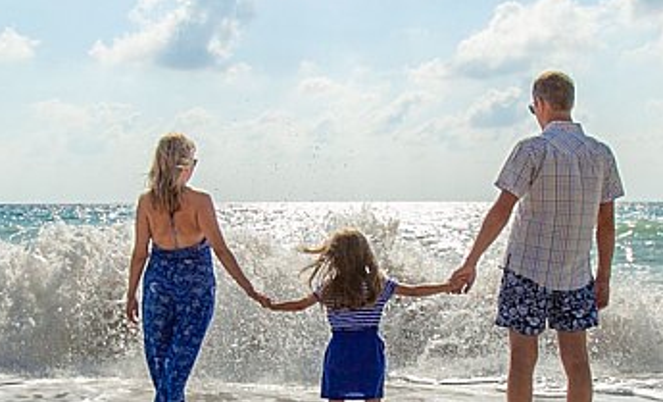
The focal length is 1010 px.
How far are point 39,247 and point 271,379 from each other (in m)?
3.94

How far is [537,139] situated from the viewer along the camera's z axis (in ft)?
16.6

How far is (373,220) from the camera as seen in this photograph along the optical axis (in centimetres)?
1356

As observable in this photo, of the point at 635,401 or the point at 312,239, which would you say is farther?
the point at 312,239

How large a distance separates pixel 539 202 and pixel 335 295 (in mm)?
1122

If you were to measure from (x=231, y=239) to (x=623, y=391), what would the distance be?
222 inches

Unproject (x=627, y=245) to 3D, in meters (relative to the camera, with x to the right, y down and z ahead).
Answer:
(7.92, 1.18, 26.89)

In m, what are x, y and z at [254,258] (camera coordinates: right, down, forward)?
(-0.90, 0.68, 11.88)

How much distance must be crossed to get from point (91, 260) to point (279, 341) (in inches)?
116

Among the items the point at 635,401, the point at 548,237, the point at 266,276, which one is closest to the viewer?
the point at 548,237

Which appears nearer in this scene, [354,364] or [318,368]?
[354,364]

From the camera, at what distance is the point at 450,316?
10.8 m

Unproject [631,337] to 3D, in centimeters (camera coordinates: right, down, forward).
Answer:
(309, 140, 1030)

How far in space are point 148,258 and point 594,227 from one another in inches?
96.2

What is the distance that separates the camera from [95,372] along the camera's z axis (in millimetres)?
9792

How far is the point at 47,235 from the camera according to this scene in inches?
465

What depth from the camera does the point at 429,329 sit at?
10.7m

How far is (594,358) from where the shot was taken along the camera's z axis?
33.2 feet

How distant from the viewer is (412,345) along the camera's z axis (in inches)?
414

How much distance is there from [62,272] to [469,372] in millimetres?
4791

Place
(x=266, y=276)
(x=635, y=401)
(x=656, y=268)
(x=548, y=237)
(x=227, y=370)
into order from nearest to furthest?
1. (x=548, y=237)
2. (x=635, y=401)
3. (x=227, y=370)
4. (x=266, y=276)
5. (x=656, y=268)

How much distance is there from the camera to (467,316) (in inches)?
424

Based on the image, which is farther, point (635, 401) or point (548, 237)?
point (635, 401)
